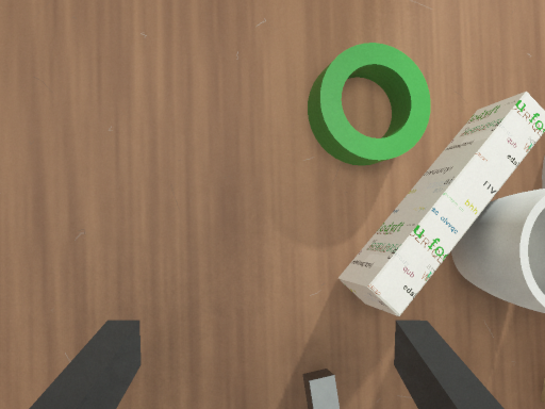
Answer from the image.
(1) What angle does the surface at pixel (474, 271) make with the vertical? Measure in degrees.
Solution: 8 deg
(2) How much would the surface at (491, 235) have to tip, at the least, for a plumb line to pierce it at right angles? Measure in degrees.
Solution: 87 deg
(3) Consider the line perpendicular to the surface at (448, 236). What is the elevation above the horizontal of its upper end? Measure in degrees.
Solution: 90 deg
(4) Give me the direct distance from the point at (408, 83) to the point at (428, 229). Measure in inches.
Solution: 2.6 in
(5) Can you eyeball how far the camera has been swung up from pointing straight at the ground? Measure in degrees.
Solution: 13 deg
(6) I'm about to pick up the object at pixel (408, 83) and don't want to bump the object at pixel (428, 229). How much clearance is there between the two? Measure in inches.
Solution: 0.7 in
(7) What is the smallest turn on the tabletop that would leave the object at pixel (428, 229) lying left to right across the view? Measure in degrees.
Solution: 48 deg
